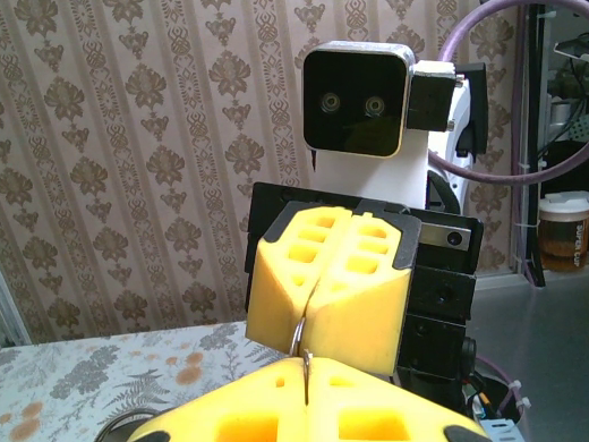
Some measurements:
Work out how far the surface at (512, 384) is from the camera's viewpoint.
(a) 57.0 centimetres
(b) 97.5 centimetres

(a)

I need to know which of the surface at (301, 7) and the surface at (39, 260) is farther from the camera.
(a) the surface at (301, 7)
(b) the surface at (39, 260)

(b)

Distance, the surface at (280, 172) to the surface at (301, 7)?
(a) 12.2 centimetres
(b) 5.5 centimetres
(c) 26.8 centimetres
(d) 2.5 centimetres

(c)

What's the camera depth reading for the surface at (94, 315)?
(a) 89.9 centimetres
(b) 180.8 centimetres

(a)

